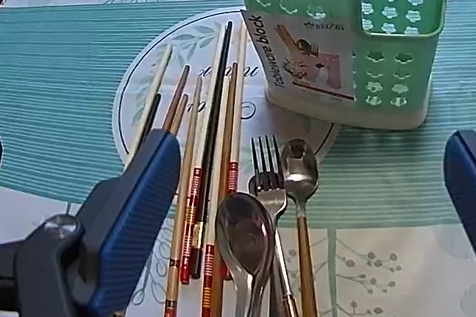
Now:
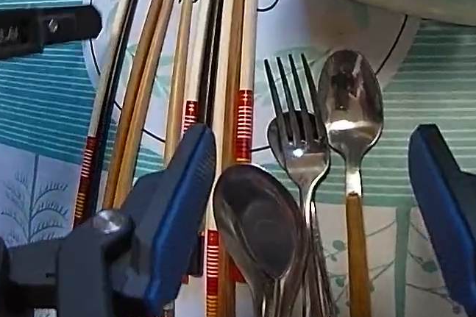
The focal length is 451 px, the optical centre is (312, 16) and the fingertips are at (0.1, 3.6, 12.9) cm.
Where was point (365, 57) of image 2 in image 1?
[308, 144]
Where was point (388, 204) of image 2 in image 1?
[322, 227]
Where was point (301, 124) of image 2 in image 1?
[269, 180]
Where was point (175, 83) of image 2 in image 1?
[186, 158]
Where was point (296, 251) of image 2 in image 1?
[265, 256]
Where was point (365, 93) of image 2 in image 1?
[309, 161]
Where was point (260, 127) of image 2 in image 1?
[242, 183]
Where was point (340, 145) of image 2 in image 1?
[292, 193]
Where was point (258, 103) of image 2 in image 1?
[241, 170]
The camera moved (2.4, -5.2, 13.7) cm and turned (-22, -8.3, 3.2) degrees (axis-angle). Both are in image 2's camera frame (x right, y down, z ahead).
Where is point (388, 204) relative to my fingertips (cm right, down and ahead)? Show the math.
In image 1: (322, 227)
Lens distortion: too large to triangulate
Estimated depth ≈ 17.5 cm
Right of the camera ≈ 3.2 cm
Down from the camera ≈ 7.9 cm
Offset = (right, down, depth) - fingertips = (3.2, 7.9, 17.5) - (0.1, 3.6, 12.9) = (3.1, 4.3, 4.6) cm
Would the fingertips close on that exact spot? no
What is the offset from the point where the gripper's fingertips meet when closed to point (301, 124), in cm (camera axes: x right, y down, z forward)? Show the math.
In image 1: (269, 180)
Lens distortion: too large to triangulate
Estimated depth ≈ 18.6 cm
Right of the camera = (x - centre x) × depth / focal length = (301 - 312) × 18.6 / 451 = -0.5 cm
Down from the camera = (y - centre y) × depth / focal length = (124 - 16) × 18.6 / 451 = 4.5 cm
Offset = (right, down, depth) - fingertips = (-0.5, 4.5, 18.6) - (0.1, 3.6, 12.9) = (-0.6, 0.9, 5.7) cm
Would the fingertips close on that exact spot? no
